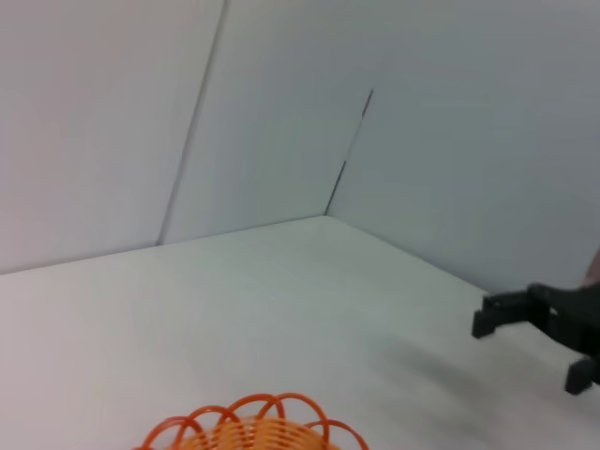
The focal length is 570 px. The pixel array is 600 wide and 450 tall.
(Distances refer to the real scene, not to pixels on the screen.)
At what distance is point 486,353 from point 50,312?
43.6cm

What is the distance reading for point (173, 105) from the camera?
0.538 meters

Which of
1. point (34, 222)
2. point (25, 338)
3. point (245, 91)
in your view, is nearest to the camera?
point (25, 338)

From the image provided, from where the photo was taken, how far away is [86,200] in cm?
50.1

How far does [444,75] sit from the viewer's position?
2.673 feet

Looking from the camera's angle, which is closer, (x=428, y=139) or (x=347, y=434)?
(x=347, y=434)

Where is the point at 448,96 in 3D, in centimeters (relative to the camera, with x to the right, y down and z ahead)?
(21.9, -18.7, 81.5)

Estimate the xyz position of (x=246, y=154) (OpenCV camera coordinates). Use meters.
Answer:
(-0.056, -0.086, 0.668)

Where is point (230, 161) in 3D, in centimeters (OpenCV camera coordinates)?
(-7.3, -7.5, 65.0)

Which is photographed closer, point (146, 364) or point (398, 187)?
point (146, 364)

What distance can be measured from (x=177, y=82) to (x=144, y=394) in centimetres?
28.5

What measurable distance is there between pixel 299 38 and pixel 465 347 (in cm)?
39.0

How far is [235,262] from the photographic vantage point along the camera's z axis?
630mm

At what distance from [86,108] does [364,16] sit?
43.5cm

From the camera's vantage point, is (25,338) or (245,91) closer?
(25,338)

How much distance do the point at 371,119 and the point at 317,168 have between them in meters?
0.125

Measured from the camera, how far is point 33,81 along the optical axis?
0.410 metres

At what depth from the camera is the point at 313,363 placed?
48.7 cm

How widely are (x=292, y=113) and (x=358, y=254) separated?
0.214 m

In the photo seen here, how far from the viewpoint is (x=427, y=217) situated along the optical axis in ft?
2.798

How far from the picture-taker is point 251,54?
598 millimetres

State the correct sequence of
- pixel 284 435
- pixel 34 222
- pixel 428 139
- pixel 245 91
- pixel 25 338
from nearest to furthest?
pixel 284 435 → pixel 25 338 → pixel 34 222 → pixel 245 91 → pixel 428 139

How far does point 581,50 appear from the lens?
727 millimetres
